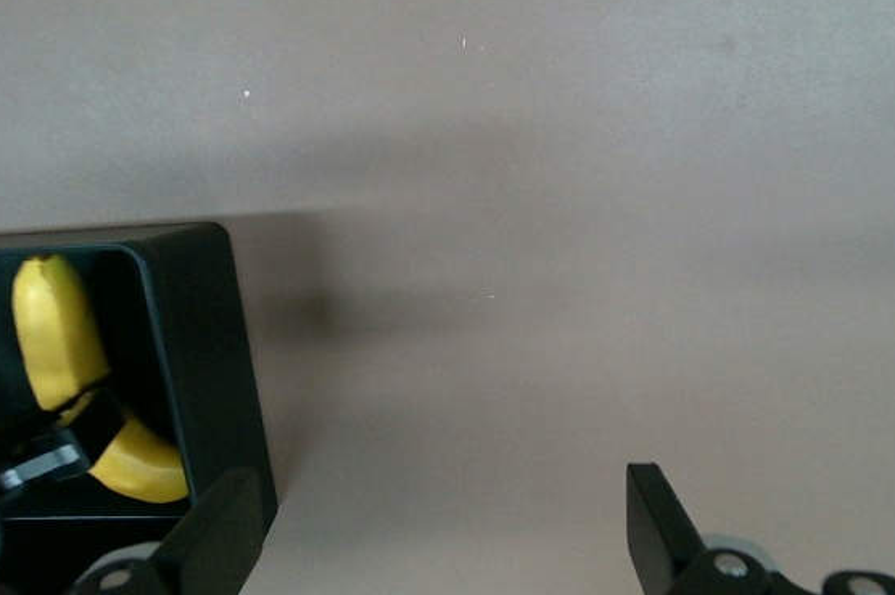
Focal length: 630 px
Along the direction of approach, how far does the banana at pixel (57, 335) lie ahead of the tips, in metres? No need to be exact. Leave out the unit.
0.21
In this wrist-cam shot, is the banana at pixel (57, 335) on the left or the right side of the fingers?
left
